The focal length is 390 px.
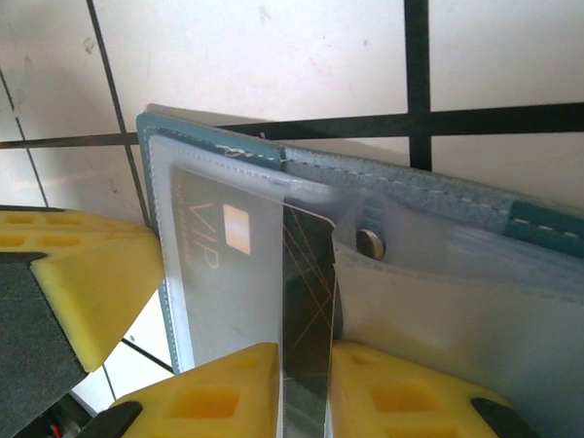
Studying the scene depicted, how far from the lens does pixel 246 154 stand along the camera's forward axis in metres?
0.085

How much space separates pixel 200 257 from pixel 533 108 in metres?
0.087

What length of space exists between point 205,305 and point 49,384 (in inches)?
1.75

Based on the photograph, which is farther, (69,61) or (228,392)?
(69,61)

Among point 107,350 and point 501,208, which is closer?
point 501,208

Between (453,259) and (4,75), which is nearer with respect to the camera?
(453,259)

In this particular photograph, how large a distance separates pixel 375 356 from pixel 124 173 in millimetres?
105

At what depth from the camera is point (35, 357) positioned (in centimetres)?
9.6

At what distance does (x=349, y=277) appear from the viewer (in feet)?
0.257

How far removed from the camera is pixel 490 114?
0.187ft

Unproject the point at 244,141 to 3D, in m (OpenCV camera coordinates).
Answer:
(-0.010, -0.017, 0.085)

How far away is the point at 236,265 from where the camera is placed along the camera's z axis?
0.100m

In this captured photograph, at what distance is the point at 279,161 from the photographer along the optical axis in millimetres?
80

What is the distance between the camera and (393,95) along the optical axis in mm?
66

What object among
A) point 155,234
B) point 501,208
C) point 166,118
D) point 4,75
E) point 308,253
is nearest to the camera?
point 501,208

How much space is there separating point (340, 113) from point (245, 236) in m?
0.038

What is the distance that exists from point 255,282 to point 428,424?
52 millimetres

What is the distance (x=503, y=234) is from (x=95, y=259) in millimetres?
97

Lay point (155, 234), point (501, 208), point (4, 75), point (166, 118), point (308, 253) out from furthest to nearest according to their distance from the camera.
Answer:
point (4, 75), point (155, 234), point (166, 118), point (308, 253), point (501, 208)

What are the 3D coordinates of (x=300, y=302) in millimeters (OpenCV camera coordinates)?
(2, 19, 88)

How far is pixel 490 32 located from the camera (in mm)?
54

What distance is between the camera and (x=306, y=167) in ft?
0.252

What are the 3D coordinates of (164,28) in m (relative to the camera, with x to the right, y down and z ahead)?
(-0.033, -0.048, 0.097)
